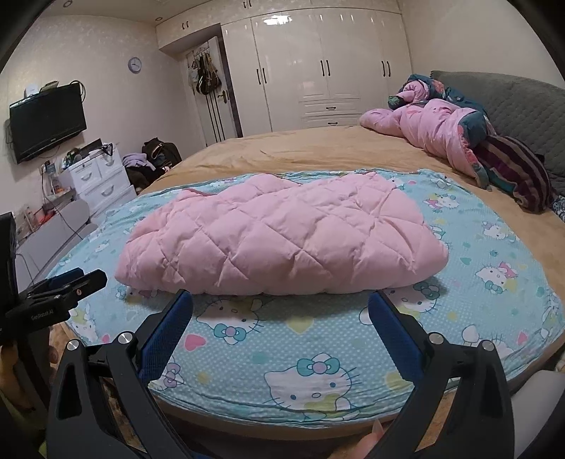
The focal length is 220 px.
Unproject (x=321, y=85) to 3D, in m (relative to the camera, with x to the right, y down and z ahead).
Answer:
(0.501, -1.830, 2.213)

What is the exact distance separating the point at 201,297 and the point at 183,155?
3213 mm

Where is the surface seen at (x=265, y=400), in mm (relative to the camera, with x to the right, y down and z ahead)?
(-18, 196, 195)

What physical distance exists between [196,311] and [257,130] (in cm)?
276.4

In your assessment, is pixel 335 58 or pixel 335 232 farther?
pixel 335 58

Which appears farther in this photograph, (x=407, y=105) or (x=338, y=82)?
(x=338, y=82)

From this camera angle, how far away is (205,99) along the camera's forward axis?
280.6 cm

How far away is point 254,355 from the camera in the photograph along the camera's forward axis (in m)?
0.245

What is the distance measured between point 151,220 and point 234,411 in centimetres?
40.4

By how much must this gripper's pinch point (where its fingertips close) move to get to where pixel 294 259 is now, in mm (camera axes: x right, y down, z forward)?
(16, -2, 140)

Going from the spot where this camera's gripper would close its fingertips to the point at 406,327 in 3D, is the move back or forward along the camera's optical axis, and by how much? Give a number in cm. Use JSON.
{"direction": "back", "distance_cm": 5.4}

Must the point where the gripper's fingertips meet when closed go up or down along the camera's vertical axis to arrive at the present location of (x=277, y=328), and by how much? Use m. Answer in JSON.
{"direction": "down", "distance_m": 0.094}

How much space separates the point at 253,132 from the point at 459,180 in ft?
8.509

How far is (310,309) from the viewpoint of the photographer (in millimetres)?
290

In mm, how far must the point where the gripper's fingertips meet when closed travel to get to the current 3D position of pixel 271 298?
201

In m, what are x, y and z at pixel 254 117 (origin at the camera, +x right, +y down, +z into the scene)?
(-0.352, -1.509, 2.540)

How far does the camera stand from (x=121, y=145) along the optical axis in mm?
1737

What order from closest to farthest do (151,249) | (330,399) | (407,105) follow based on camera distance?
(330,399) < (151,249) < (407,105)

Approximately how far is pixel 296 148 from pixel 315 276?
1.002 meters

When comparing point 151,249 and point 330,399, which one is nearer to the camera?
point 330,399

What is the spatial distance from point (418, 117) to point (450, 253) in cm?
96.0

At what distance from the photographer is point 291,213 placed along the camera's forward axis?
1.023 feet

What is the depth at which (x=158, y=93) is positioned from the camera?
7.153 ft

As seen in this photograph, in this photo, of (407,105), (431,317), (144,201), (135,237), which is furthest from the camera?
(407,105)

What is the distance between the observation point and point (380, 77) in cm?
201.6

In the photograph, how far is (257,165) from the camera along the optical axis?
92.4 centimetres

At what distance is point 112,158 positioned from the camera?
132.2cm
